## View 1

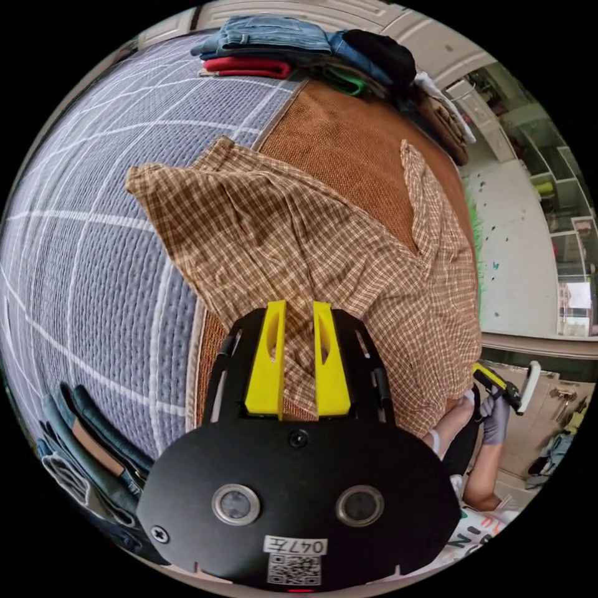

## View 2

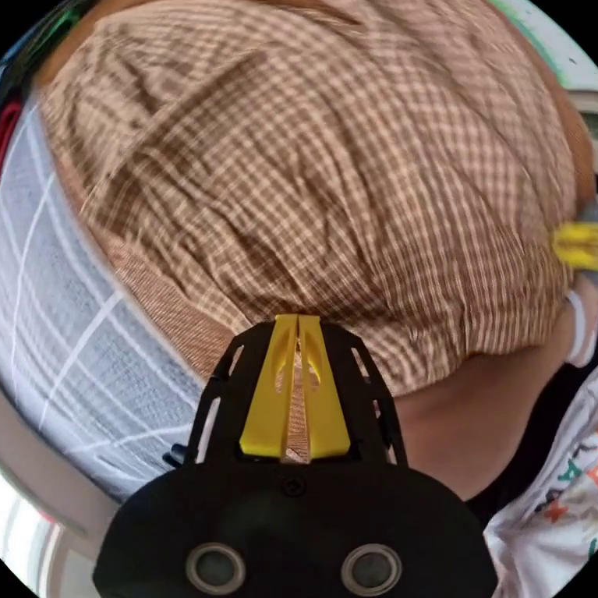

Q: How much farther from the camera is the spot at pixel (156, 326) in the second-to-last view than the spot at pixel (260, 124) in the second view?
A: 44 millimetres
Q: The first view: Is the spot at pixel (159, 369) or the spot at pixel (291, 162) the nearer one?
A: The spot at pixel (159, 369)
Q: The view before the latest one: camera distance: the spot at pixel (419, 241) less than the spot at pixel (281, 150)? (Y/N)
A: N
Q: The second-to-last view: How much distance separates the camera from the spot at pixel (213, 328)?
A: ~246 millimetres
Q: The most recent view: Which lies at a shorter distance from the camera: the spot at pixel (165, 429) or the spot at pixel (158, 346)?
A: The spot at pixel (158, 346)
